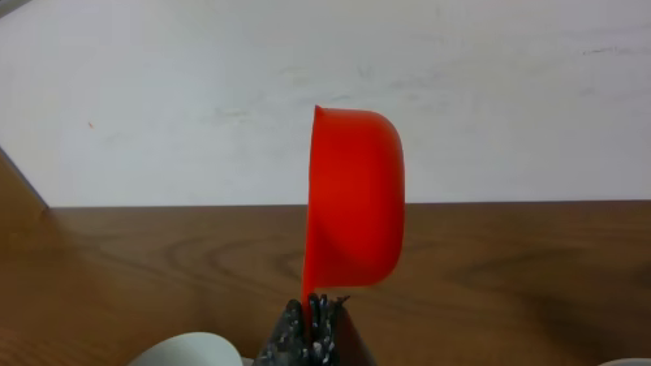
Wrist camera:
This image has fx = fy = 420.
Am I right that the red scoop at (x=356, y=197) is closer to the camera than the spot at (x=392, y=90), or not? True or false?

true

